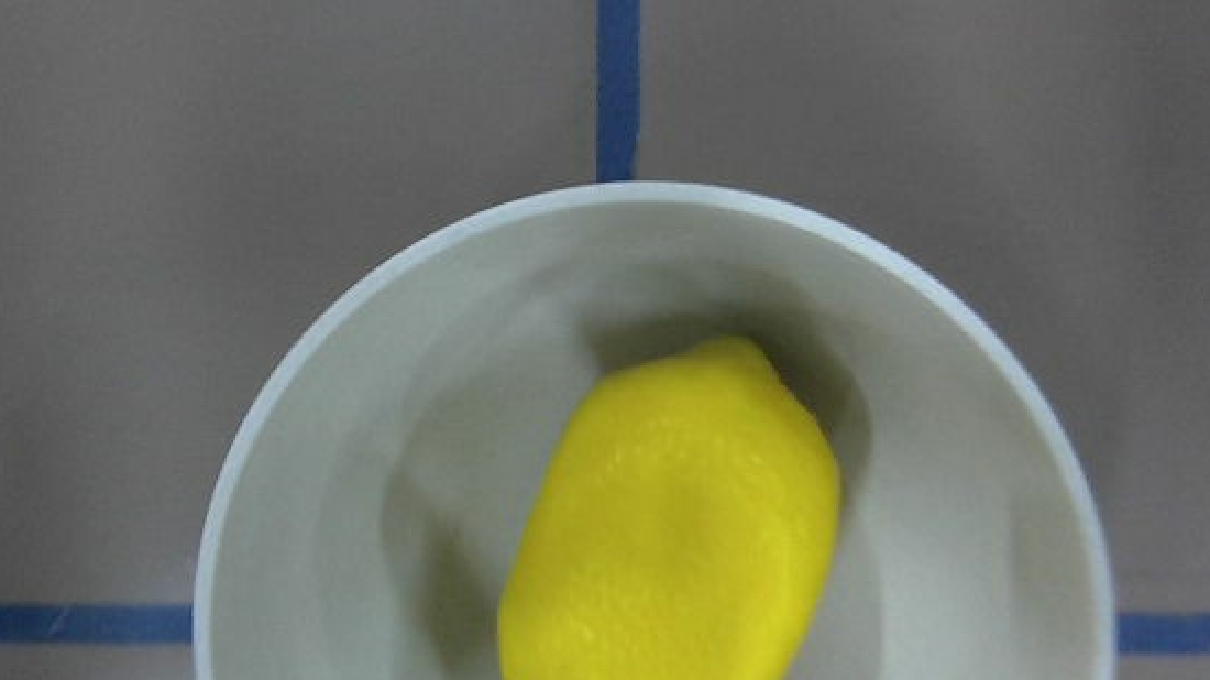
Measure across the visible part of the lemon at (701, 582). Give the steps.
Real size ≈ 5.5 cm
Edge pixels: (528, 519), (809, 622)
Size in pixels = sqrt((809 - 528)^2 + (622 - 519)^2) = 299 px
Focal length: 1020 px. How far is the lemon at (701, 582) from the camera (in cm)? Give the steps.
Depth = focal length * real size / size in pixels = 1020 * 5.5 / 299 = 18.8 cm
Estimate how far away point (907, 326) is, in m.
0.17
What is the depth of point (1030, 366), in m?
0.23
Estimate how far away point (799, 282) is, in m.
0.19
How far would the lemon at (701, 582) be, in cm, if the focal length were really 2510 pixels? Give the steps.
Depth = focal length * real size / size in pixels = 2510 * 5.5 / 299 = 46.2 cm
